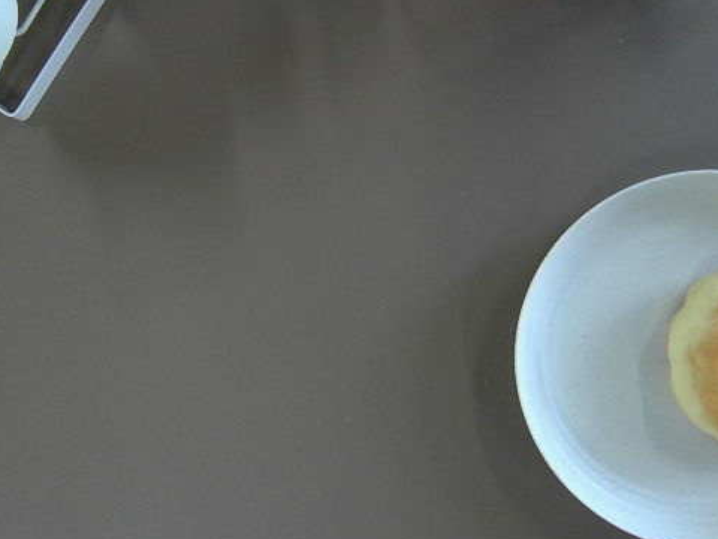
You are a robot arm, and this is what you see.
How far away from the viewer does the point at (240, 181) sit?
[A] 0.408 meters
[B] 0.836 meters
[C] 0.199 meters
=> [A] 0.408 meters
Give me the depth of the point at (682, 139).
[A] 0.397 meters
[B] 0.702 meters
[C] 2.190 meters
[D] 1.240 meters
=> [A] 0.397 meters
is the point at (350, 147) closer than 0.6 meters to the camera
[A] No
[B] Yes
=> [B] Yes
What's the depth of the point at (177, 172) in this frame?
[A] 0.289 meters
[B] 0.409 meters
[C] 0.580 meters
=> [B] 0.409 meters
What's the depth to the point at (525, 282)?
[A] 0.403 meters
[B] 0.754 meters
[C] 2.631 meters
[D] 1.408 meters
=> [A] 0.403 meters
How far away does the point at (663, 494) sit from the point where this was shot?
[A] 0.728 meters
[B] 0.394 meters
=> [B] 0.394 meters
Measure how far the point at (446, 159) and the point at (177, 172) are from each other.
[A] 0.159 meters
[B] 0.294 meters
=> [A] 0.159 meters
Depth to the point at (446, 159), please.
[A] 0.751 meters
[B] 0.116 meters
[C] 0.402 meters
[D] 0.216 meters
=> [C] 0.402 meters
